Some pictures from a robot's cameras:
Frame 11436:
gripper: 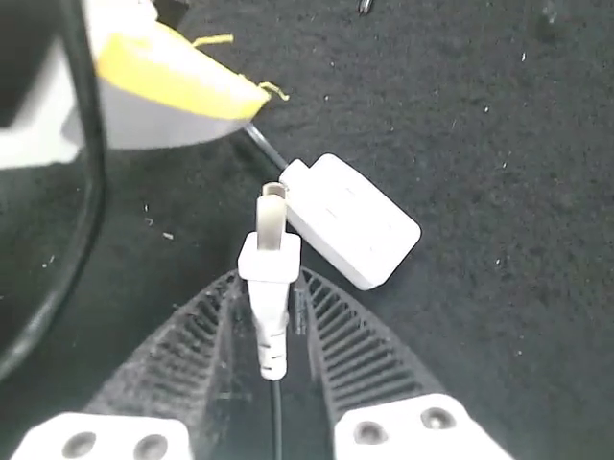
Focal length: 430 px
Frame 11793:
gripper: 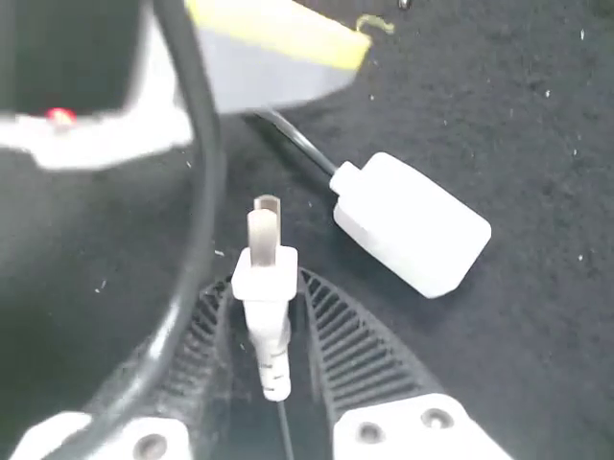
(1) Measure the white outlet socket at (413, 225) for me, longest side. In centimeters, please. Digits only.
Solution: 5.6
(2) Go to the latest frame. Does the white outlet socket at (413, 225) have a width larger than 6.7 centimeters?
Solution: No
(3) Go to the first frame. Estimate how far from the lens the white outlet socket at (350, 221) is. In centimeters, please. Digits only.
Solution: 15.8
